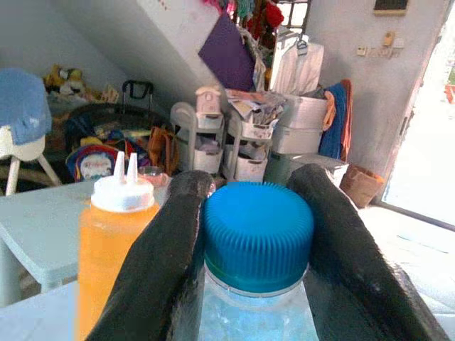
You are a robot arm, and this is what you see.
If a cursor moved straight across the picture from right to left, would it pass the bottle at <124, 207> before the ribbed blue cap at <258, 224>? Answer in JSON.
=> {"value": "no"}
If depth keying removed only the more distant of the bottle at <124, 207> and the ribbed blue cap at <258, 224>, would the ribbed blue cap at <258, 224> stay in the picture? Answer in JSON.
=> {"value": "yes"}
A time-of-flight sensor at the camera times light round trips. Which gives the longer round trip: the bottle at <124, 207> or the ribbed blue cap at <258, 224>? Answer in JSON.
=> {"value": "the bottle"}
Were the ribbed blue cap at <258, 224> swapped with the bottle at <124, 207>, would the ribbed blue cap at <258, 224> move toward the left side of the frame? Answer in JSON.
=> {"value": "yes"}
